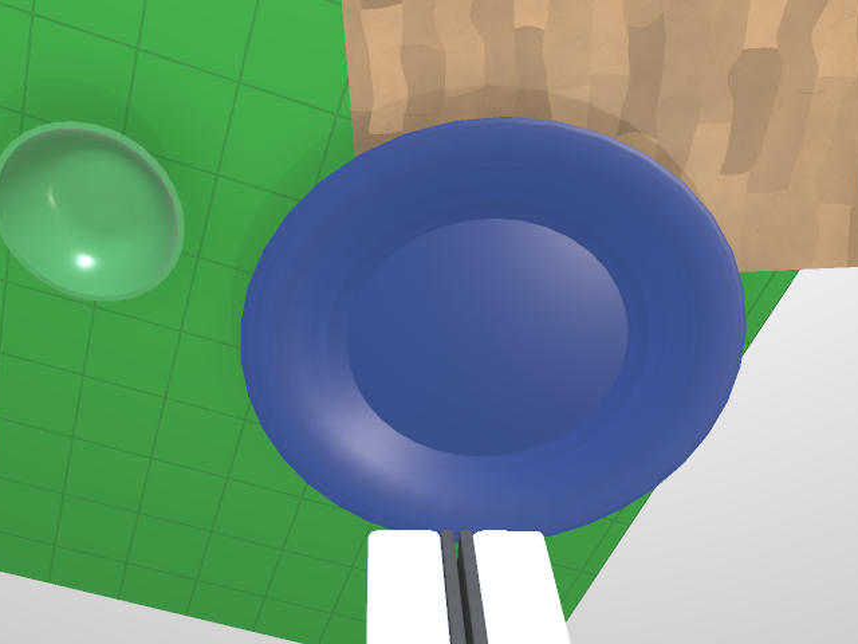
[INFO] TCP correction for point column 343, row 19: left: 2.5 cm / up: 1.9 cm
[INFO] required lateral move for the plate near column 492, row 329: right
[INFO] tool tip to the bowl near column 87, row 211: 35.4 cm
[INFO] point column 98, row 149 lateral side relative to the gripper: left
